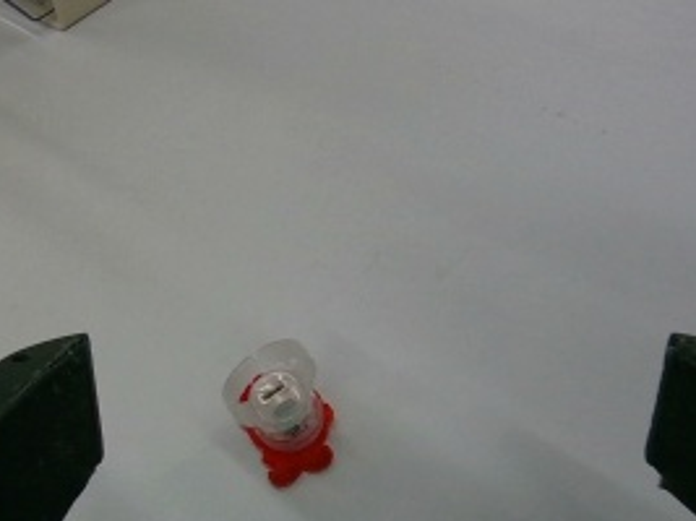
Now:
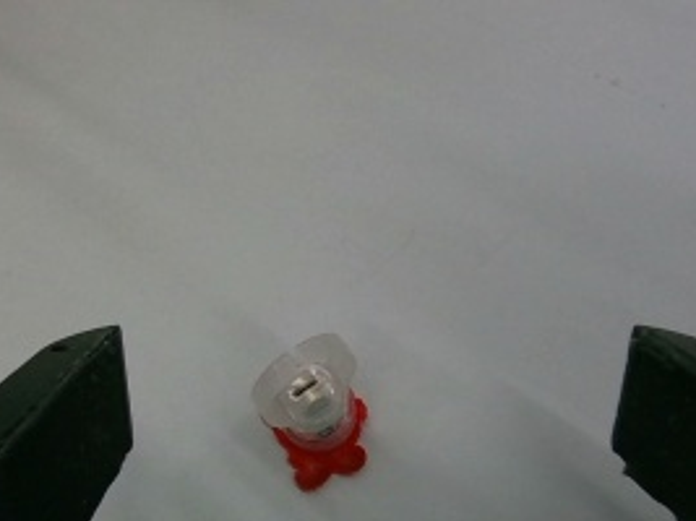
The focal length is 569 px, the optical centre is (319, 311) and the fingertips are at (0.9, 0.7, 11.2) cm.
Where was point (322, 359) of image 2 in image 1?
[284, 363]
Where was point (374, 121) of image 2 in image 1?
[343, 158]
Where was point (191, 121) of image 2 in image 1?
[179, 165]
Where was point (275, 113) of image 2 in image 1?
[254, 155]
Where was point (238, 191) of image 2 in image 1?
[219, 223]
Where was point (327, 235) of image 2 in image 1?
[299, 258]
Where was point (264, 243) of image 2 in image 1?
[241, 267]
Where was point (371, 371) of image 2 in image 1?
[339, 378]
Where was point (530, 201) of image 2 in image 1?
[488, 223]
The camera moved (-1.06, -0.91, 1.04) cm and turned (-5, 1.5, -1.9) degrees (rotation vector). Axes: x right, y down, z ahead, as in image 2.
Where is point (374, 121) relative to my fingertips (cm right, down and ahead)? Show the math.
In image 1: (343, 158)
Lens distortion: small
Without the rotation = (343, 158) rotated by (5, -1.5, 1.9) degrees = (335, 104)
Disparity in x = 335 - 374 = -39 px
Pixels from centre = 335 - 319 = 16 px
Depth = (focal length * move right - pixels from centre * move ahead) / disparity = (569 * (-1.06) - 16 * 1.04) / (-39) = (-603.14 - 16.64) / (-39) = -619.78 / (-39) = 15.9 cm
Right of the camera = (x - centre x) * depth / focal length = (374 - 319) * 15.9 / 569 = 1.5 cm
Down from the camera = (y - centre y) * depth / focal length = (121 - 311) * 15.9 / 569 = -5.3 cm
From the fingertips = (right, down, depth) - fingertips = (1.5, -5.3, 15.9) - (0.9, 0.7, 11.2) = (0.6, -6.0, 4.7) cm
Is that point where the fingertips would close? no
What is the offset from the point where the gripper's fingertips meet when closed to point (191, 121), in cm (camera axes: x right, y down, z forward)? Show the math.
In image 1: (179, 165)
Lens distortion: small
Without the rotation = (179, 165) rotated by (5, -1.5, 1.9) degrees = (165, 104)
Disparity in x = 165 - 191 = -26 px
Pixels from centre = 165 - 319 = -154 px
Depth = (focal length * move right - pixels from centre * move ahead) / disparity = (569 * (-1.06) - (-154) * 1.04) / (-26) = (-603.14 - (-160.16)) / (-26) = -442.98 / (-26) = 17.0 cm
Right of the camera = (x - centre x) * depth / focal length = (191 - 319) * 17.0 / 569 = -3.8 cm
Down from the camera = (y - centre y) * depth / focal length = (121 - 311) * 17.0 / 569 = -5.7 cm
From the fingertips = (right, down, depth) - fingertips = (-3.8, -5.7, 17.0) - (0.9, 0.7, 11.2) = (-4.7, -6.4, 5.8) cm
Is that point where the fingertips would close? no
